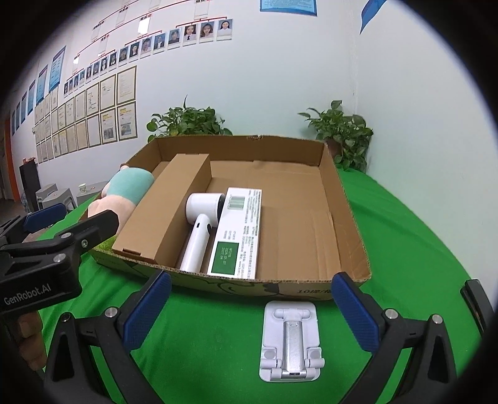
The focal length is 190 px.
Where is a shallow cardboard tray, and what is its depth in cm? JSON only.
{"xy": [348, 214], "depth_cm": 26.2}
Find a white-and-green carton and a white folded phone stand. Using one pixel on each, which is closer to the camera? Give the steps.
White-and-green carton: pixel (239, 232), depth ≈ 26.6 cm
White folded phone stand: pixel (291, 338), depth ≈ 16.7 cm
Compare the depths: 16.7 < 26.6
Answer: white folded phone stand
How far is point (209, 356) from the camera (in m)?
0.162
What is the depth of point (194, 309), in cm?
21.6
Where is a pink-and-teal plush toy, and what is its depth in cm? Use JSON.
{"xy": [128, 189], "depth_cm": 26.6}
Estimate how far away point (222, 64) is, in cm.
94.6
